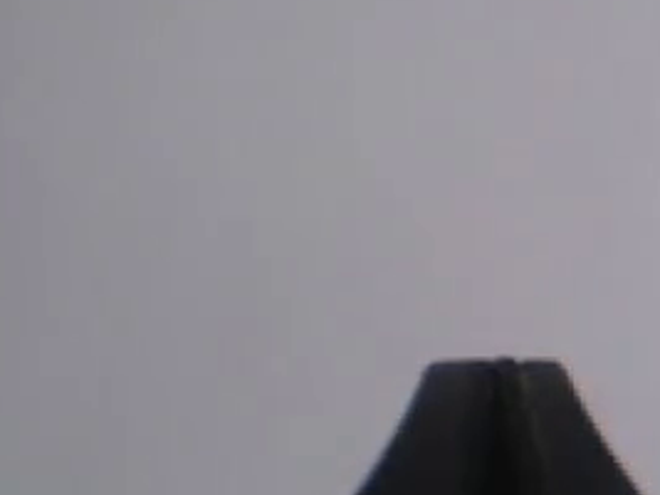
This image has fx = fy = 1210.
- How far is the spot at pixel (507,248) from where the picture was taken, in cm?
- 42.5 cm.
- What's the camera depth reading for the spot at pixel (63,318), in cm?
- 45.2 cm.
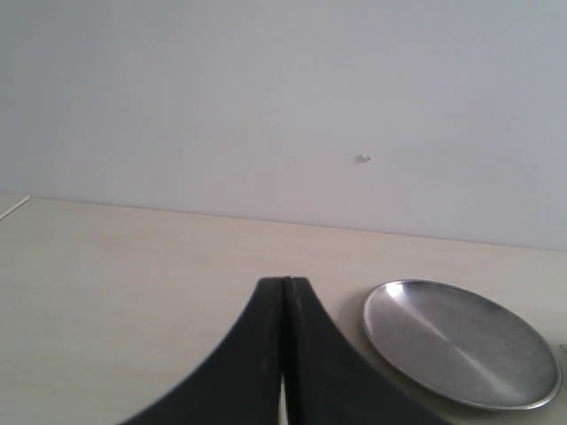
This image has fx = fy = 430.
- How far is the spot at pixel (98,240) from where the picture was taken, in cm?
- 58.9 cm.
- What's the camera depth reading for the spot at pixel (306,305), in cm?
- 9.7 cm.
